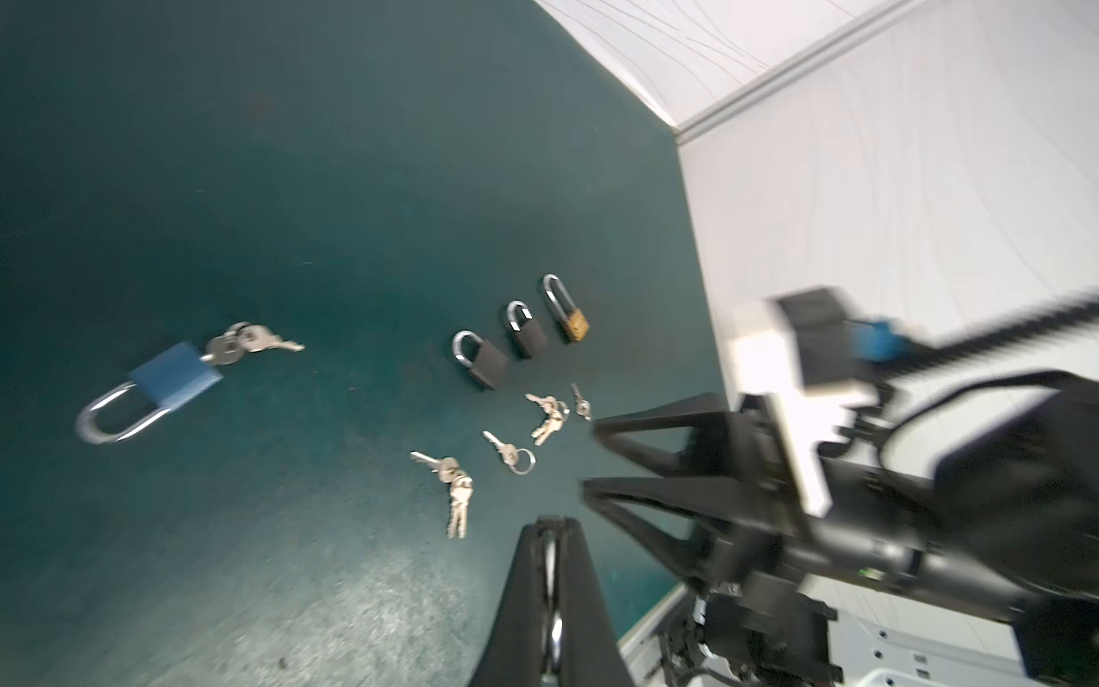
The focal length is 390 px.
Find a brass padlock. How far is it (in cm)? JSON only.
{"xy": [574, 323], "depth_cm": 41.4}
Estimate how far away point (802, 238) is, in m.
0.698
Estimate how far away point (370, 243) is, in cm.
28.0
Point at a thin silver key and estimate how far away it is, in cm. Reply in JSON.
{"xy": [444, 468], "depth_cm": 28.5}
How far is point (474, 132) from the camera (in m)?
0.382
